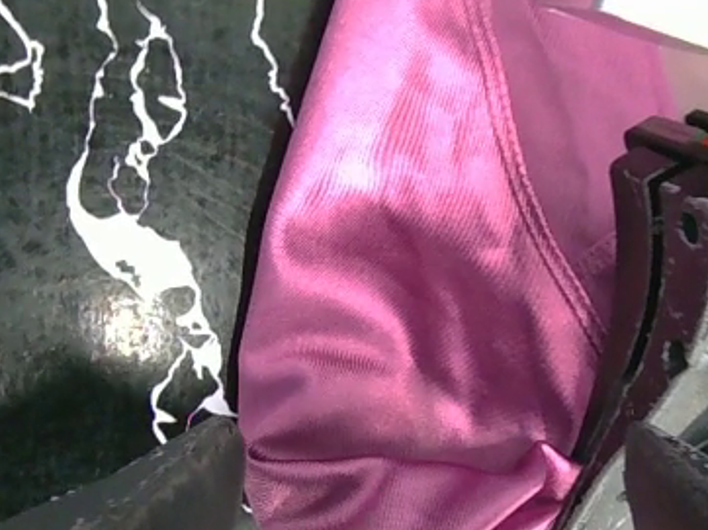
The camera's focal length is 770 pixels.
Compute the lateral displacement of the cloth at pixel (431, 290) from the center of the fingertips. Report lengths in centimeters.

Left: 0.3 cm

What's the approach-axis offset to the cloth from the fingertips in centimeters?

5.6 cm

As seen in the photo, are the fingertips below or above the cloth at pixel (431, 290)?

Below

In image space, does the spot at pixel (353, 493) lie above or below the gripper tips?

Below

